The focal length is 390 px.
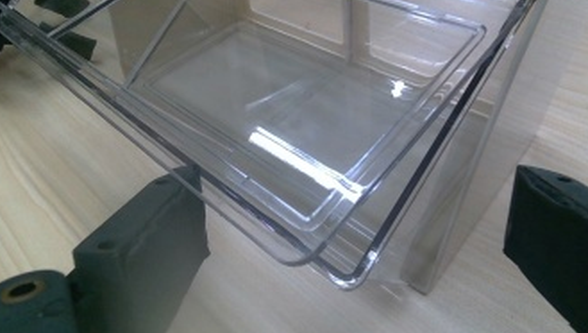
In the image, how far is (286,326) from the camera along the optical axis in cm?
17.3

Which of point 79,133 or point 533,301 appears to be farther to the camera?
point 79,133

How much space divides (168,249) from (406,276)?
0.128m

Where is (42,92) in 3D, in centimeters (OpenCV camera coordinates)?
(-20.5, -6.1, 33.2)

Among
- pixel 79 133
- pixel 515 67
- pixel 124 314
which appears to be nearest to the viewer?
pixel 124 314

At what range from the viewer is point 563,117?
0.229 meters

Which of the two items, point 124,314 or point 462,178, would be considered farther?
point 462,178

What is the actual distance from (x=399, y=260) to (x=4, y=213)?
23.2cm

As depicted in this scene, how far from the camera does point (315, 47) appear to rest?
0.307 metres

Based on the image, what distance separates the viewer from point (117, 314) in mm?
69

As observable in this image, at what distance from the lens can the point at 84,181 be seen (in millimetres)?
254

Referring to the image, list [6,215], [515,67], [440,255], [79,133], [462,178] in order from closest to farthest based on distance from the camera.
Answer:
1. [515,67]
2. [462,178]
3. [440,255]
4. [6,215]
5. [79,133]

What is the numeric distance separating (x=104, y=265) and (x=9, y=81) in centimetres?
36.5

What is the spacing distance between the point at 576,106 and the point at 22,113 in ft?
1.305

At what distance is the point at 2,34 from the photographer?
29.3 cm

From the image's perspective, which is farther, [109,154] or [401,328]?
[109,154]

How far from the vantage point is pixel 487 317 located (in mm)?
161

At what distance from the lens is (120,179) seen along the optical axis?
251mm

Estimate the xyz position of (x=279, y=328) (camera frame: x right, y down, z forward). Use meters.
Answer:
(-0.006, 0.071, 0.173)

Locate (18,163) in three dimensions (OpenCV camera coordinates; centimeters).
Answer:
(-18.5, -0.2, 27.5)

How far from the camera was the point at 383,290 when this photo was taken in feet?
0.578

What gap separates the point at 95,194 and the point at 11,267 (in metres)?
0.055
